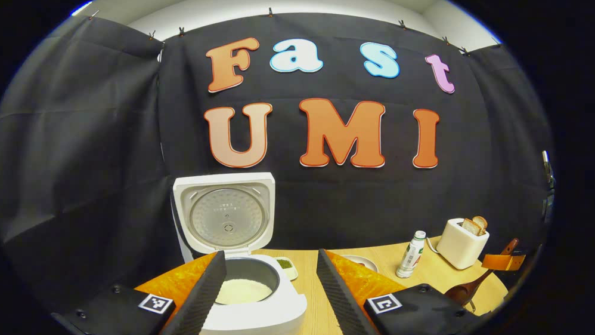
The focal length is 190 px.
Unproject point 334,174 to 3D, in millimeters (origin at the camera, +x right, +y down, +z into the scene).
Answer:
(149, 29, 750)

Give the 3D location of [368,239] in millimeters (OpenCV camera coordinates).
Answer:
(327, 353, 759)

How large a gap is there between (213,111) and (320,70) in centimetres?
53.5

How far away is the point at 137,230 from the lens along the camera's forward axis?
1.948 feet

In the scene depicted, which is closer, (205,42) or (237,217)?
(237,217)

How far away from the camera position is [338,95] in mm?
725

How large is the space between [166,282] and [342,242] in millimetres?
808

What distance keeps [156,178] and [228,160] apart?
0.412 m

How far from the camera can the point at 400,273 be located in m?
0.509

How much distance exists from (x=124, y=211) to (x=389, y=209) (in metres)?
1.138

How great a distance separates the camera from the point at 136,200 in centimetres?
62.5

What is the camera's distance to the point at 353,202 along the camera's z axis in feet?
2.458

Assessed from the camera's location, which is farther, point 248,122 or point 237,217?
point 248,122

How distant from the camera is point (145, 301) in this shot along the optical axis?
44 millimetres

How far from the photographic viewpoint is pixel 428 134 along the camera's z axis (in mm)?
678

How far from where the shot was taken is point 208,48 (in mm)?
753

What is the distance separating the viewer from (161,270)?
0.683 meters

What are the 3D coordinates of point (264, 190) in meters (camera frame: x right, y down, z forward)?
(-0.079, 0.062, 0.450)

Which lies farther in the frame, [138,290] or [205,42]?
[205,42]

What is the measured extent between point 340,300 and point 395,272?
687 mm

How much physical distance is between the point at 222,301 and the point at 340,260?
45.4cm

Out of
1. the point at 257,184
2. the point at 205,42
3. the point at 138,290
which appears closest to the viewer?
the point at 138,290

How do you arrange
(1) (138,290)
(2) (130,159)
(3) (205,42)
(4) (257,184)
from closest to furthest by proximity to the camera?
(1) (138,290), (4) (257,184), (2) (130,159), (3) (205,42)
